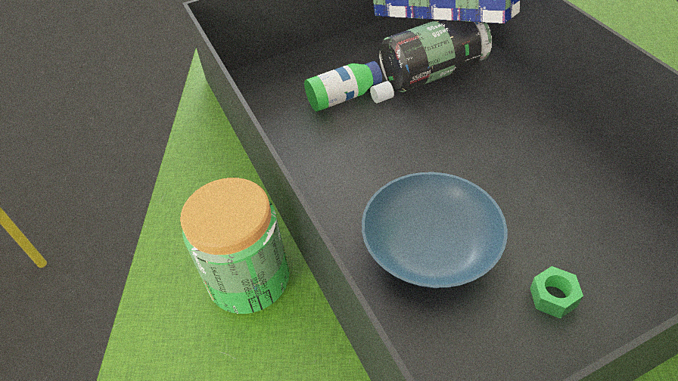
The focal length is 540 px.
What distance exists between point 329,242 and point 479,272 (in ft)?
0.54

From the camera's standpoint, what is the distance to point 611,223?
569mm

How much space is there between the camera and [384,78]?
0.75 m

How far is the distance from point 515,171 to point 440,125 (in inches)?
4.44

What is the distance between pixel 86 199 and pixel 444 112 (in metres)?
1.61

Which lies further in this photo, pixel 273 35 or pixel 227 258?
pixel 273 35

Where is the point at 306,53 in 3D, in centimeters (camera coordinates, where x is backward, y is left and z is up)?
(-80.1, 4.7, 20.2)

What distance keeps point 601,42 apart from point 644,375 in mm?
357

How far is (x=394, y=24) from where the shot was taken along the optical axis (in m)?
0.84

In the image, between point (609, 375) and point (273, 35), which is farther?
point (273, 35)

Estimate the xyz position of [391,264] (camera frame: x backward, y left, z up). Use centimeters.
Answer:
(-53.8, -5.2, -7.3)

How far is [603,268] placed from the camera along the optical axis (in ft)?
1.75

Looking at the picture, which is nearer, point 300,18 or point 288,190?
point 288,190

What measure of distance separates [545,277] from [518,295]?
0.03 meters

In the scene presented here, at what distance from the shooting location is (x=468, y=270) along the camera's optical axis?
53.0 cm

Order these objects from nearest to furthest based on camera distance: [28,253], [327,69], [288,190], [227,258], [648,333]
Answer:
[648,333] → [227,258] → [288,190] → [327,69] → [28,253]

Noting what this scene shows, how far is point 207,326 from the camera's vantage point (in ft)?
1.72

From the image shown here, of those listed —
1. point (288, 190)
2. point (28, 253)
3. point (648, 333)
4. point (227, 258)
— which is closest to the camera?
point (648, 333)

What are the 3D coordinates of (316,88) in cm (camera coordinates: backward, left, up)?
(-68.3, 2.8, 12.8)

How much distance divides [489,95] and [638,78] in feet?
0.59

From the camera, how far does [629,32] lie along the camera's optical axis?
790 millimetres

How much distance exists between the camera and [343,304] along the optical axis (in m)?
0.46

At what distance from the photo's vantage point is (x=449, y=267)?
1.779ft
